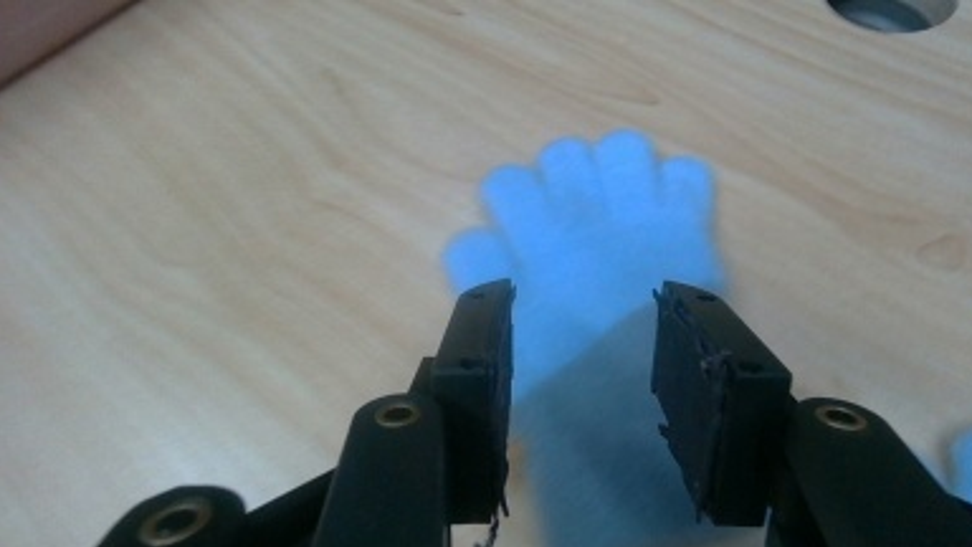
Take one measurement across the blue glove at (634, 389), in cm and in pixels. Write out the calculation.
True size ~ 13.0 cm
Endpoints: (552, 142), (685, 543)
Size in pixels = sqrt((685 - 552)**2 + (543 - 142)**2) = 422 px
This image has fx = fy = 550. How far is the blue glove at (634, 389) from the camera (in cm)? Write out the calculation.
Depth = focal length * true size / size in pixels = 550 * 13.0 / 422 = 16.9 cm
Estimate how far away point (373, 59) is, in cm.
22.9
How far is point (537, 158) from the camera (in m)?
0.195
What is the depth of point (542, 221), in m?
0.174
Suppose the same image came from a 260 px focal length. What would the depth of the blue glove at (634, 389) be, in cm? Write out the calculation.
Depth = focal length * true size / size in pixels = 260 * 13.0 / 422 = 8.0 cm
